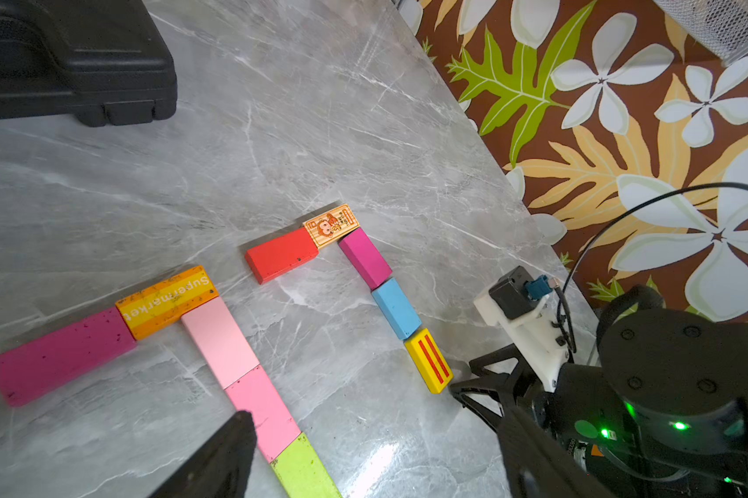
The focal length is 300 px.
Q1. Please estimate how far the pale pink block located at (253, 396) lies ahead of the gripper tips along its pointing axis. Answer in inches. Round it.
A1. 4

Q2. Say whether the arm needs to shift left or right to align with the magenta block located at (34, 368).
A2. left

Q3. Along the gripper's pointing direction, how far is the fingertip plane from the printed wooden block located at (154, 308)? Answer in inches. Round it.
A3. 4

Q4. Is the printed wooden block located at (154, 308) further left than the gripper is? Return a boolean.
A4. True

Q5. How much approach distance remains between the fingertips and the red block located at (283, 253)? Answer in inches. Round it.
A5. 7

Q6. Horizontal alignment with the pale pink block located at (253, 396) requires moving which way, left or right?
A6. left

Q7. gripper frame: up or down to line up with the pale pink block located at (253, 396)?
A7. down

